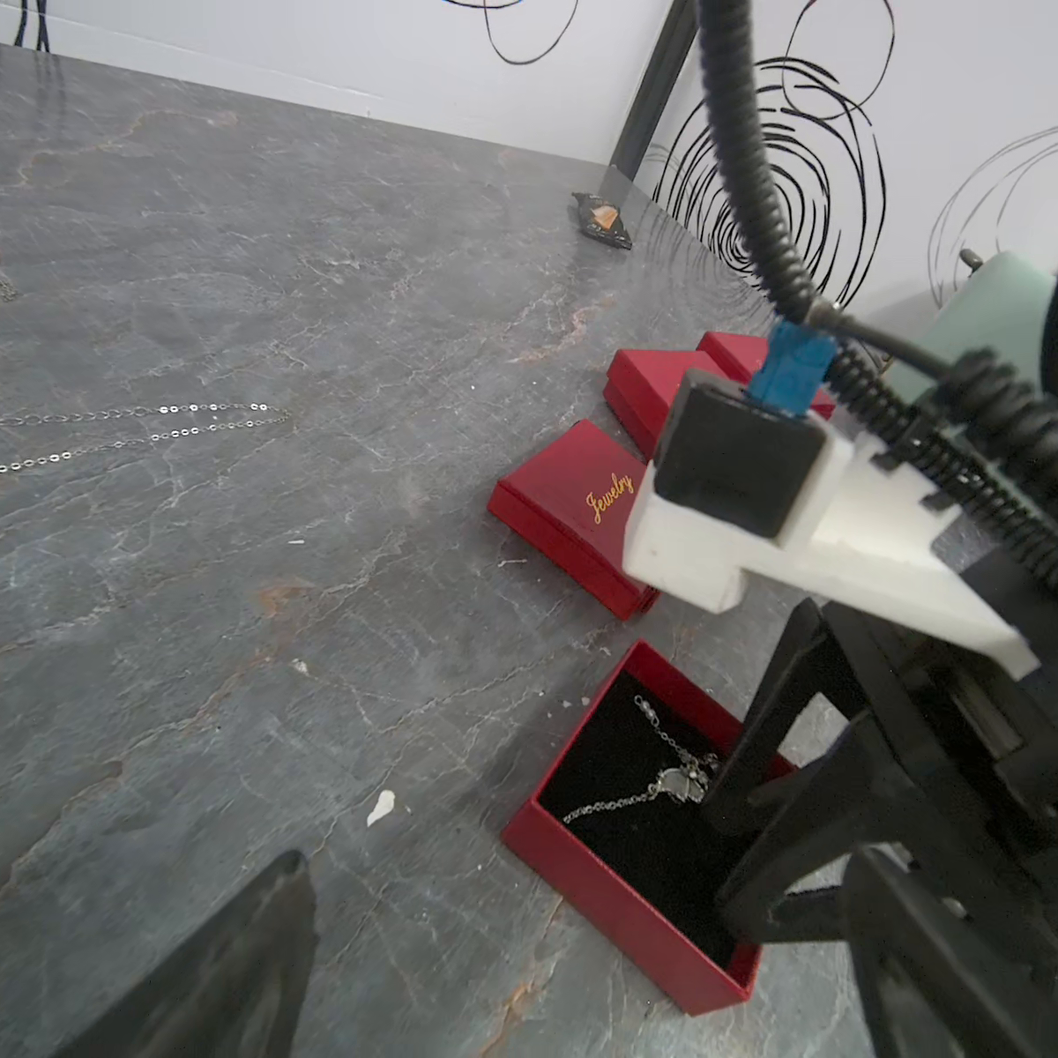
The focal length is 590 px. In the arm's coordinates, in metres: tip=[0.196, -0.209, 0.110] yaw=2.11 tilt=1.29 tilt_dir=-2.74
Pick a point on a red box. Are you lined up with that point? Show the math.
Red box: at (562, 501)
Where the gripper would land if lowered straight down: (416, 994)
Offset right in the picture ≈ 0.032 m
Offset up in the picture ≈ 0.181 m
Picture right, in the arm's axes = (cos(yaw), sin(yaw)) = (cos(2.11), sin(2.11)) = (-0.513, 0.858)
Picture up, in the arm's axes = (-sin(yaw), cos(yaw)) = (-0.858, -0.513)
Move = offset right × picture right + offset up × picture up = 0.032 × (-0.513, 0.858) + 0.181 × (-0.858, -0.513) = (-0.172, -0.065) m
Goal = tip + move = (0.196, -0.209) + (-0.172, -0.065) = (0.024, -0.274) m
Length of the move = √((-0.172)² + (-0.065)²) = 0.184 m
Lined up (within 0.02 m)? 0.184 ≥ 0.02, so no
